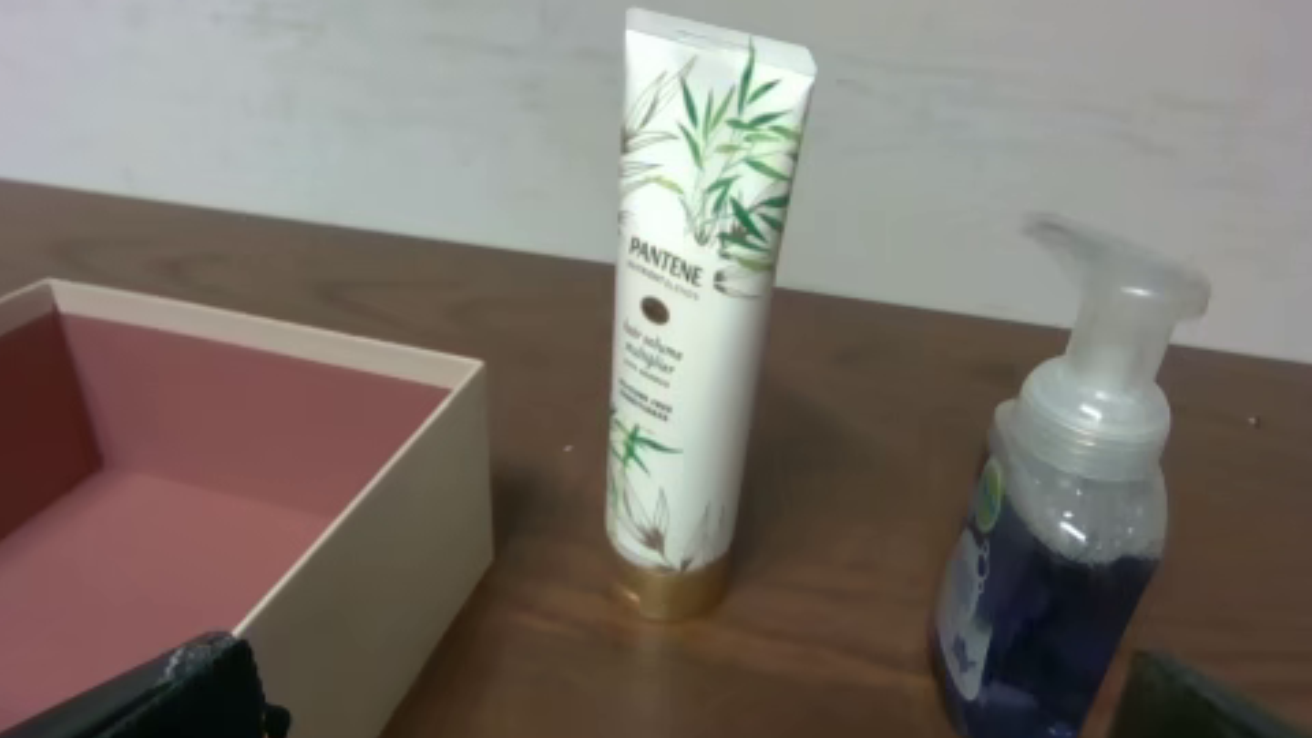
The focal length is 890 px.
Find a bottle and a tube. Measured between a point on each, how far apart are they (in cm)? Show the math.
Bottle: pixel (1056, 556), depth ≈ 25.0 cm
Tube: pixel (717, 99), depth ≈ 25.0 cm
Offset across the image ≈ 16.1 cm
Depth offset = 25.0 − 25.0 = 0.0 cm
Distance = √(offset across the image² + depth offset²) = √(16.1² + 0.0²) = 16.1 cm
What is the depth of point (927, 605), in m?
0.357
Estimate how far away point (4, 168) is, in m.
0.694
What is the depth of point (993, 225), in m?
0.569
